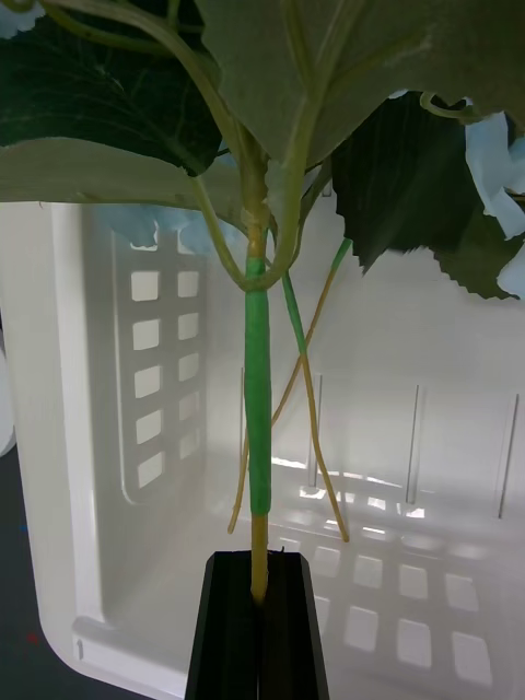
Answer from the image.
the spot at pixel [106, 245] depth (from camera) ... 19.1cm.
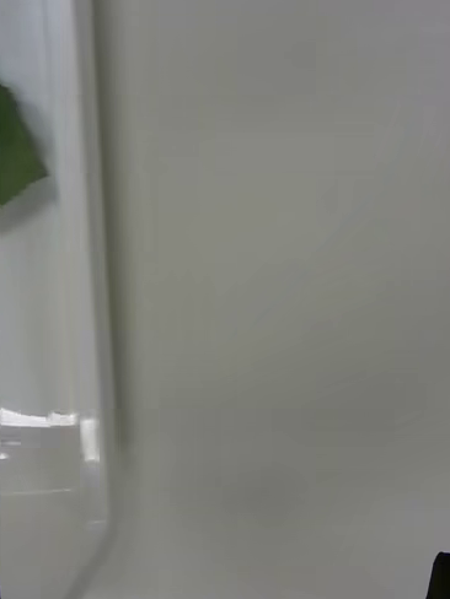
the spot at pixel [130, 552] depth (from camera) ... 31.4cm.
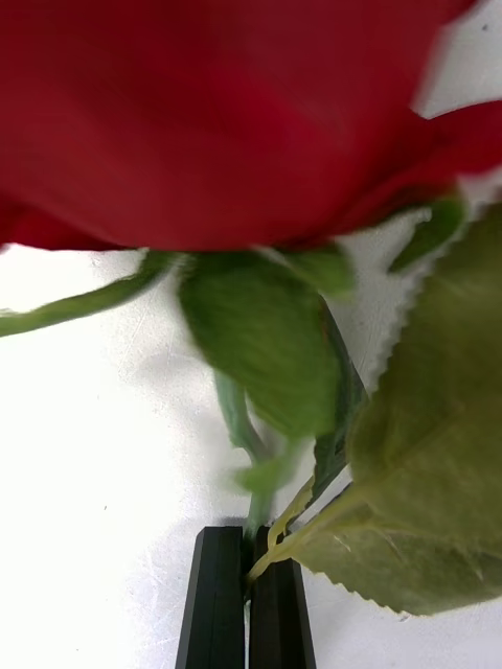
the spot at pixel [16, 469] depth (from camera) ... 10.7cm.
